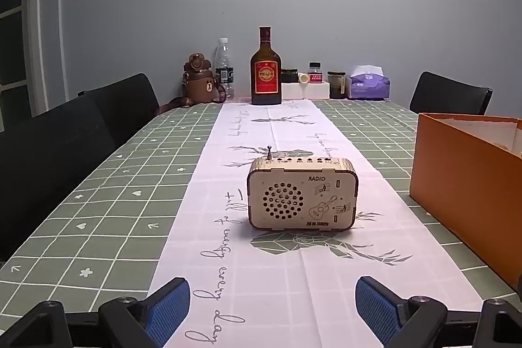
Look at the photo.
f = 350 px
Q1. For a person standing where the camera is and facing the same way, which hand, left or right, is farther from the orange box near (518, 216)?
A1. Left.

Q2. Suppose you skip the brown bottle near (264, 63) except when it is farther from the camera than the wooden radio. Do you skip the brown bottle near (264, 63)?
A2. No.

Q3. Which fits the blank to make this false, closer to or farther from: 'the brown bottle near (264, 63) is ___ the camera than the wooden radio'?
A3. Closer to.

